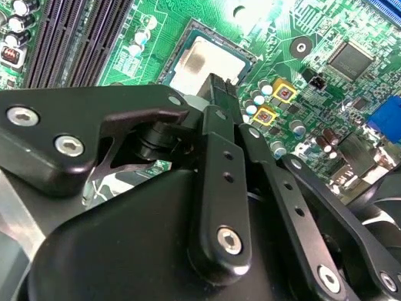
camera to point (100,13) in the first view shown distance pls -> Seen from the camera, point (100,13) in the first view shown lies at a depth of 147 mm.
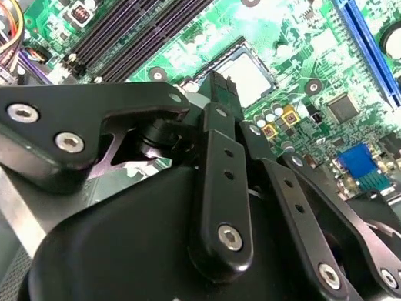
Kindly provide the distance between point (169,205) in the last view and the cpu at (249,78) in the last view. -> The distance separating point (169,205) in the last view and the cpu at (249,78) in the last view is roughly 140 mm.
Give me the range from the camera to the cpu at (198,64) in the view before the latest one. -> The distance between the lens and the cpu at (198,64) in the view before the latest one is 164 mm.
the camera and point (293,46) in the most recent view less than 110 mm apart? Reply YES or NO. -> NO
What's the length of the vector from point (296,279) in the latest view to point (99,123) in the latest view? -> A straight line from point (296,279) in the latest view to point (99,123) in the latest view would be 66 mm long.
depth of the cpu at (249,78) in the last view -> The cpu at (249,78) in the last view appears at a camera distance of 198 mm.
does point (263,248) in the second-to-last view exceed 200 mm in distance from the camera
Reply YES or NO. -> NO
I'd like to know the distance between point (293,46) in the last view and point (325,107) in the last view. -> The 3D distance between point (293,46) in the last view and point (325,107) in the last view comes to 54 mm.
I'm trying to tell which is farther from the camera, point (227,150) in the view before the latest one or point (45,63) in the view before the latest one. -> Between point (227,150) in the view before the latest one and point (45,63) in the view before the latest one, the object deeper in the scene is point (45,63) in the view before the latest one.
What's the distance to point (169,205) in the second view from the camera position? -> The distance from the camera to point (169,205) in the second view is 78 mm.
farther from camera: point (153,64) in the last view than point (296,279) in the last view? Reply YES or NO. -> YES
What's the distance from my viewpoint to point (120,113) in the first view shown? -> From where the picture was taken, point (120,113) in the first view shown is about 94 mm away.
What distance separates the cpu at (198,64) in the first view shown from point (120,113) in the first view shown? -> A string stretched from the cpu at (198,64) in the first view shown to point (120,113) in the first view shown would measure 82 mm.
